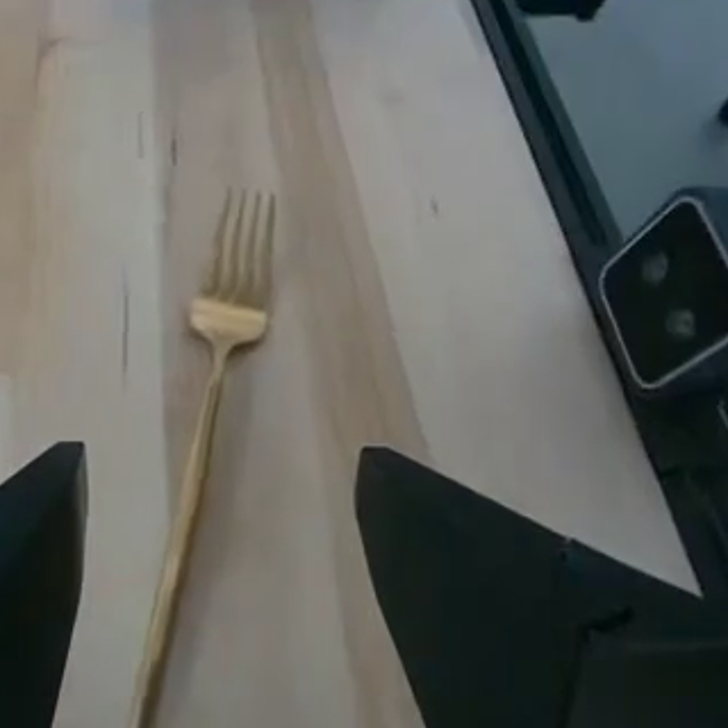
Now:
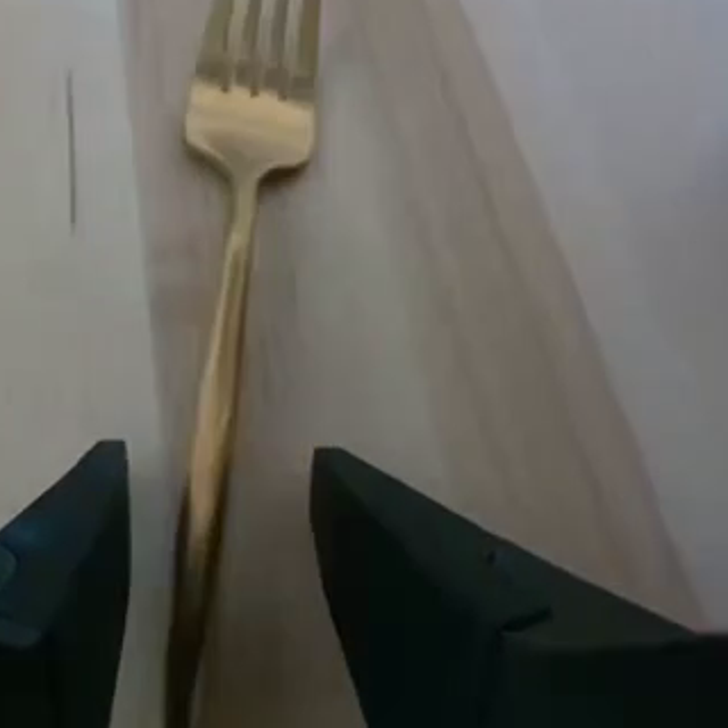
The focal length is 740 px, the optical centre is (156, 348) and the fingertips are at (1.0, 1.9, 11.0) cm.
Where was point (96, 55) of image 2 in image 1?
[142, 272]
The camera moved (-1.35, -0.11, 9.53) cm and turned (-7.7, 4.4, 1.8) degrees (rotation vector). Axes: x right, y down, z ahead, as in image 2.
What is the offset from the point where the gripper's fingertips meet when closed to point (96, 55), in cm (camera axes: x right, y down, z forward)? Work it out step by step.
Match in image 1: (142, 272)
Lens distortion: small
With the camera's turn undone = (142, 272) rotated by (7.7, -4.4, -1.8) degrees = (80, 170)
Parallax in y = 170 - 55 = 115 px
Pixels from centre = 170 - 348 = -178 px
Depth = (focal length * move down - pixels from centre * move ahead) / parallax = (740 * (-0.11) - (-178) * 9.53) / 115 = (-81.4 - (-1696.34)) / 115 = 1614.94 / 115 = 14.0 cm
Right of the camera = (x - centre x) * depth / focal length = (96 - 156) * 14.0 / 740 = -1.1 cm
Down from the camera = (y - centre y) * depth / focal length = (55 - 348) * 14.0 / 740 = -5.5 cm
Offset = (right, down, depth) - fingertips = (-1.1, -5.5, 14.0) - (1.0, 1.9, 11.0) = (-2.1, -7.4, 3.0) cm
Is that point where the fingertips would close? no
